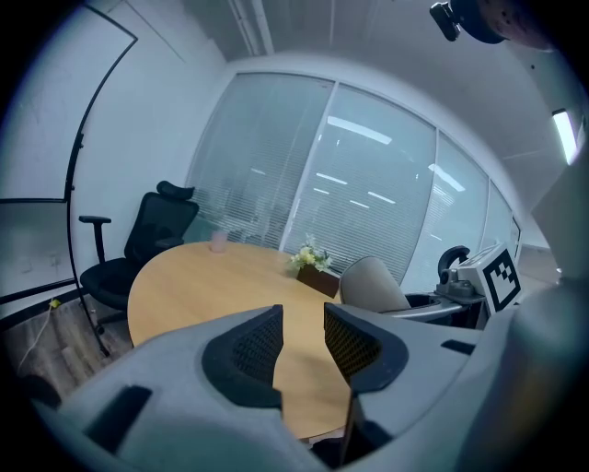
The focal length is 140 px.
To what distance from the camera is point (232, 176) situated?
1023 millimetres

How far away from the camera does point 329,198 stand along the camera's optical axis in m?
0.985

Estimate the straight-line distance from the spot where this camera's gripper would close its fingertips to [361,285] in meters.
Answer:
0.087

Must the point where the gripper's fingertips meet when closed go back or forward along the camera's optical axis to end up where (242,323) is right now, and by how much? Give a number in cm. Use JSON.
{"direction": "back", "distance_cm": 3.2}

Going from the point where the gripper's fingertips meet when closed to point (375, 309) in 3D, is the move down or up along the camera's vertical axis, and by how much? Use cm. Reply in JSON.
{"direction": "down", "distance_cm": 2.7}

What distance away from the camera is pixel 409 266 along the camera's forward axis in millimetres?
981

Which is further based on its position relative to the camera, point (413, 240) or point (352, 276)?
point (413, 240)

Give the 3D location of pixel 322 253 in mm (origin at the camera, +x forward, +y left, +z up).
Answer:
(648, -121, -80)

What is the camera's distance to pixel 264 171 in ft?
3.297

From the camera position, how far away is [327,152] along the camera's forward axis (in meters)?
0.948

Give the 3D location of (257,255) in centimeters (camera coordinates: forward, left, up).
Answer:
(77.5, 22.7, -11.3)

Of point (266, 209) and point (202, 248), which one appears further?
point (266, 209)

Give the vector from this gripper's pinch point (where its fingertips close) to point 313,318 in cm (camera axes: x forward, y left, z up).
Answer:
(28.7, -4.3, -20.5)

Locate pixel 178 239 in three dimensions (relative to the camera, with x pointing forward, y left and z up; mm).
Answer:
(597, 619, -16)

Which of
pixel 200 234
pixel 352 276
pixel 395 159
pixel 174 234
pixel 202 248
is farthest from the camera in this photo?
pixel 200 234

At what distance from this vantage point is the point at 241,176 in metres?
1.019

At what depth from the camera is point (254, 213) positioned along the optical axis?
1046 millimetres

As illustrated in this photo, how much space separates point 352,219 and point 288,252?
0.540m

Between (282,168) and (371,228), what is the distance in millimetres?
811

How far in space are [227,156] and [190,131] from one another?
50.5 cm

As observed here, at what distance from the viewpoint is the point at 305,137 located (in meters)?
0.954

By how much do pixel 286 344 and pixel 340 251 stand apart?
83.3cm

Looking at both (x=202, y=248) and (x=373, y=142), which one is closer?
(x=202, y=248)

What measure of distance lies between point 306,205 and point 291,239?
0.911 feet

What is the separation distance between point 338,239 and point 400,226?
1.759 ft

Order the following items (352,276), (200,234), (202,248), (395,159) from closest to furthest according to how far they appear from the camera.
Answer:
(352,276) → (202,248) → (395,159) → (200,234)

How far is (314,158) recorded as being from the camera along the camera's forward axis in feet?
3.149
